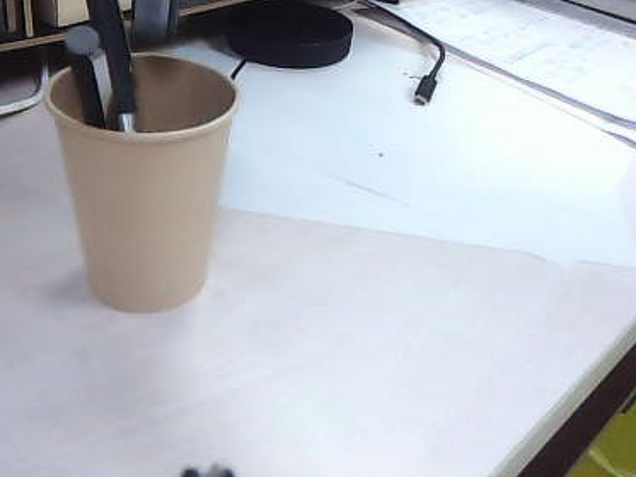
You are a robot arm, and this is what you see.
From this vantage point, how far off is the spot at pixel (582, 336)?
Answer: Approximately 354 mm.
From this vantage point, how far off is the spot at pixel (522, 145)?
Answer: Approximately 500 mm.
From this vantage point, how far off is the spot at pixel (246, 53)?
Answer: Approximately 568 mm.
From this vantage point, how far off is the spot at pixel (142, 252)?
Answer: Approximately 312 mm.
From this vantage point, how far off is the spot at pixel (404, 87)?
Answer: Approximately 556 mm.
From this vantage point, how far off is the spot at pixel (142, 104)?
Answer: Approximately 333 mm.
